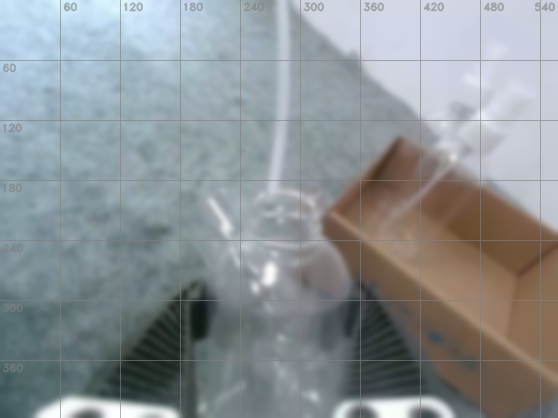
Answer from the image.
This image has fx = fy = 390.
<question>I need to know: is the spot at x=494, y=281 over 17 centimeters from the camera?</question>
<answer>Yes.</answer>
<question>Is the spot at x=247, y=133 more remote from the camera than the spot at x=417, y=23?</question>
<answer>No.</answer>
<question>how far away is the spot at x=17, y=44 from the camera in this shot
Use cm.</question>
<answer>Maybe 31.6 centimeters.</answer>
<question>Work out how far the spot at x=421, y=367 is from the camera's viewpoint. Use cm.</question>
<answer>The depth is 8.4 centimeters.</answer>
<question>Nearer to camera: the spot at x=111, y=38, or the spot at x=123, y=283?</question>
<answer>It's the spot at x=123, y=283.</answer>
